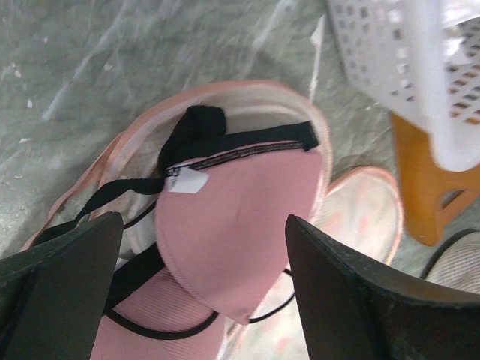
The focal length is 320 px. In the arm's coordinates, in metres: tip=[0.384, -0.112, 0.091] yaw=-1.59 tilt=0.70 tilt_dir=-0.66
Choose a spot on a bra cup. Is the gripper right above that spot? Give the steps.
Bra cup: pixel (237, 202)
Spot straight below the gripper: (173, 190)
Gap right in the image ≈ 0.047 m
Gap up in the image ≈ -0.019 m
Image right, in the arm's axes = (cos(yaw), sin(yaw)) = (cos(-1.59), sin(-1.59)) = (-0.019, -1.000)
Image up, in the arm's axes = (-sin(yaw), cos(yaw)) = (1.000, -0.019)
Move = gap right × image right + gap up × image up = 0.047 × (-0.019, -1.000) + (-0.019) × (1.000, -0.019) = (-0.020, -0.047) m
New position = tip + move = (0.384, -0.112) + (-0.020, -0.047) = (0.364, -0.159) m
Length of the move = √((-0.020)² + (-0.047)²) = 0.051 m
Lined up (within 0.02 m)? 0.051 ≥ 0.02, so no
